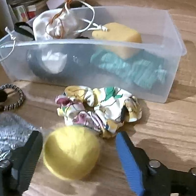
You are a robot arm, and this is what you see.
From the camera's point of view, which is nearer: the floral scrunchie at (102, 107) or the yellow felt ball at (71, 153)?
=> The yellow felt ball.
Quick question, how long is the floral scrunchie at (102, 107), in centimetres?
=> About 8.9 cm.
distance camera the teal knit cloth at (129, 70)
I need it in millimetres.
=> About 148 mm.
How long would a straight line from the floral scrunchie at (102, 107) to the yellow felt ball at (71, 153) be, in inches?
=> About 2.4 in.
